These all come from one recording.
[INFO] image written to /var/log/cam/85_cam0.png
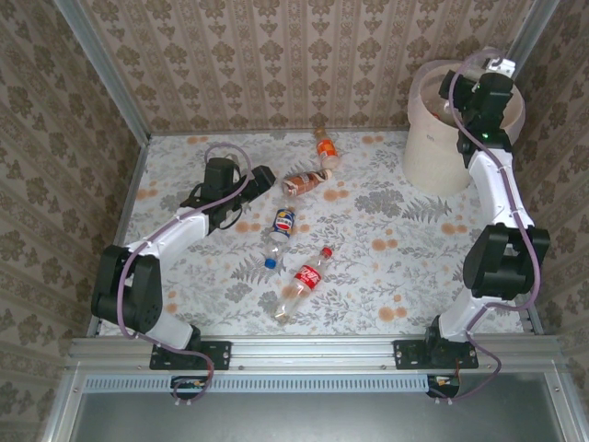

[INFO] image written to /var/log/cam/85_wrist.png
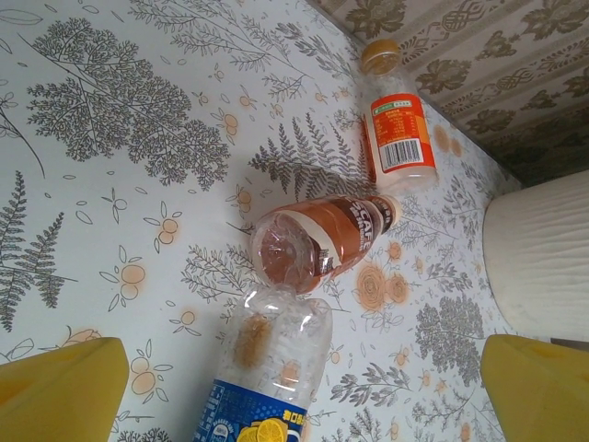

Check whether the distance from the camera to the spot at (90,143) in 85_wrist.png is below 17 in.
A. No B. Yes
B
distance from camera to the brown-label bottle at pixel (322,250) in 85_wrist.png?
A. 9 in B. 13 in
A
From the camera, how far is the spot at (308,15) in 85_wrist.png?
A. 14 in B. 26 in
A
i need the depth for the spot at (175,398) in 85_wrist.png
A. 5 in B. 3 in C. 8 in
C
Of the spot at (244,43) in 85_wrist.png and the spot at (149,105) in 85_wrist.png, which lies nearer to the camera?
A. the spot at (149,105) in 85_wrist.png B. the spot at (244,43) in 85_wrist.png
A
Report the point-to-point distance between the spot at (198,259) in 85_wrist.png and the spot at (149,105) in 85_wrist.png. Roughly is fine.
4 in
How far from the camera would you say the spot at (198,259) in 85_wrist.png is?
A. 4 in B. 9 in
B
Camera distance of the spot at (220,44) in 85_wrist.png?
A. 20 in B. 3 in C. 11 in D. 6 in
C
